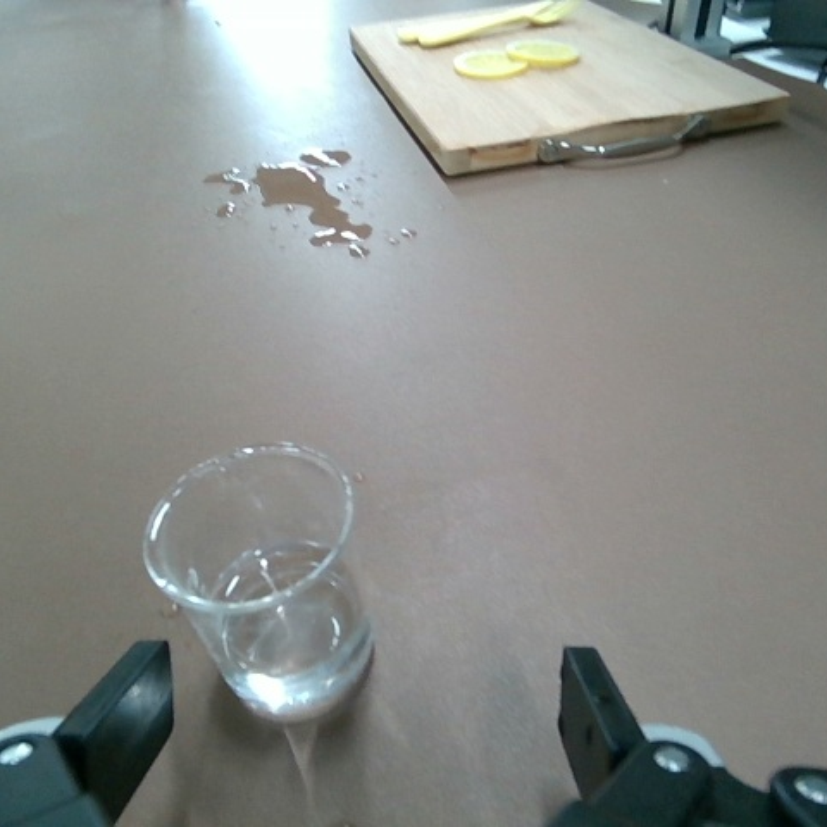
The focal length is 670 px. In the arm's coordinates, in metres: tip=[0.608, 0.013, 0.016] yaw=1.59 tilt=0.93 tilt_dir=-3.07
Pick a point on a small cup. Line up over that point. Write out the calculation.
Small cup: at (245, 541)
Where the gripper would land: (383, 701)
Gap right in the image ~ -0.042 m
Gap up in the image ~ 0.047 m
Image right, in the arm's axes = (cos(yaw), sin(yaw)) = (cos(1.59), sin(1.59)) = (-0.019, 1.000)
Image up, in the arm's axes = (-sin(yaw), cos(yaw)) = (-1.000, -0.019)
Move = gap right * image right + gap up * image up = -0.042 * (-0.019, 1.000) + 0.047 * (-1.000, -0.019) = (-0.046, -0.043) m
Goal = tip + move = (0.608, 0.013) + (-0.046, -0.043) = (0.562, -0.030) m
Length of the move = sqrt((-0.046)**2 + (-0.043)**2) = 0.063 m
Lined up to begin with (within 0.02 m)? 0.063 >= 0.02, so no
